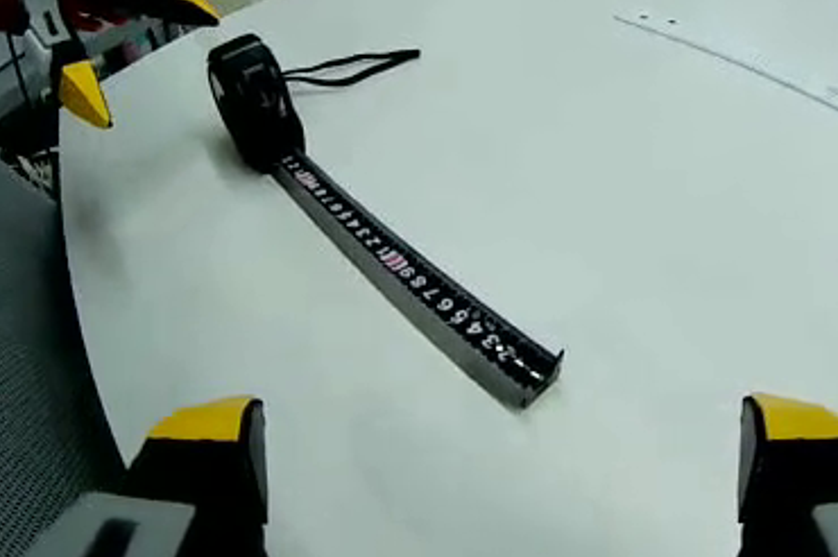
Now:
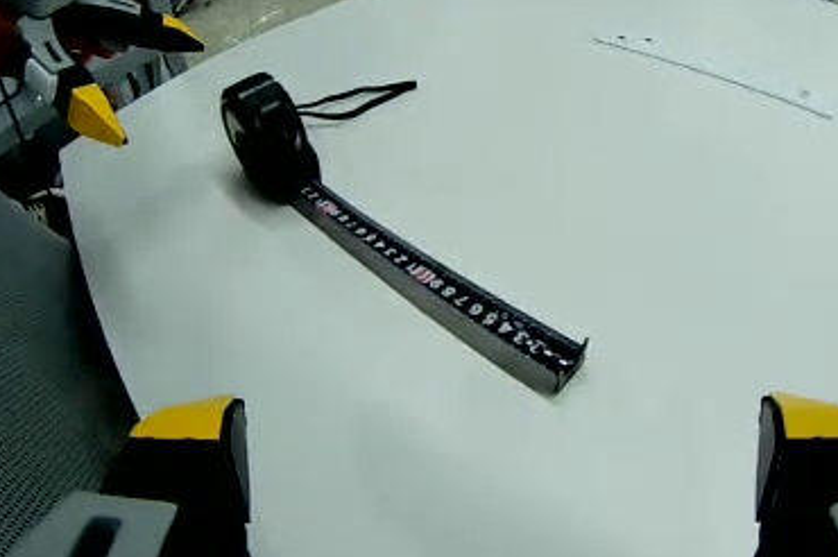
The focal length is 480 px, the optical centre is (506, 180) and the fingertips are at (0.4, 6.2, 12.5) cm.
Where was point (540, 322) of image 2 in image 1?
[513, 326]
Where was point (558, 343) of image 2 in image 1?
[531, 352]
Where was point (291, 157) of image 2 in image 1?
[274, 124]
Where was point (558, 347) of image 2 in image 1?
[530, 356]
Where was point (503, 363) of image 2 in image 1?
[469, 369]
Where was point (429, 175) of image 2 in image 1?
[418, 150]
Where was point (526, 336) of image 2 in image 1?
[497, 340]
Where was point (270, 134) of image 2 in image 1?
[251, 99]
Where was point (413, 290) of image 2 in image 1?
[382, 278]
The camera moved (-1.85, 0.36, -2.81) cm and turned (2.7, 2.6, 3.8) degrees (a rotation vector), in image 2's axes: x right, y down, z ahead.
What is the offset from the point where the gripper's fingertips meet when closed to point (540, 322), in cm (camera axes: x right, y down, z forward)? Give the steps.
Same point in image 1: (513, 326)
Lens distortion: small
With the camera's turn undone = (513, 326) rotated by (-2.7, -2.6, -3.8) degrees = (502, 351)
Shift in x = 502 - 540 = -38 px
Pixels from centre = 502 - 506 = -4 px
Depth = (focal length × move right - pixels from centre × move ahead) / shift = (480 × (-1.85) - (-4) × (-2.81)) / (-38) = (-888 - 11.24) / (-38) = -899.24 / (-38) = 23.7 cm
Right of the camera ≈ 1.7 cm
Down from the camera ≈ 7.3 cm
Offset = (right, down, depth) - fingertips = (1.7, 7.3, 23.7) - (0.4, 6.2, 12.5) = (1.3, 1.1, 11.2) cm
Would the fingertips close on that exact spot? no
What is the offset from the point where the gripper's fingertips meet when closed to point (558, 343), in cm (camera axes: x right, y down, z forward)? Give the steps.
Same point in image 1: (531, 352)
Lens distortion: small
With the camera's turn undone = (531, 352) rotated by (-2.7, -2.6, -3.8) degrees = (522, 376)
Shift in x = 522 - 558 = -36 px
Pixels from centre = 522 - 506 = 16 px
Depth = (focal length × move right - pixels from centre × move ahead) / shift = (480 × (-1.85) - 16 × (-2.81)) / (-36) = (-888 - (-44.96)) / (-36) = -843.04 / (-36) = 23.4 cm
Right of the camera ≈ 2.7 cm
Down from the camera ≈ 8.3 cm
Offset = (right, down, depth) - fingertips = (2.7, 8.3, 23.4) - (0.4, 6.2, 12.5) = (2.3, 2.1, 10.9) cm
Would the fingertips close on that exact spot? no
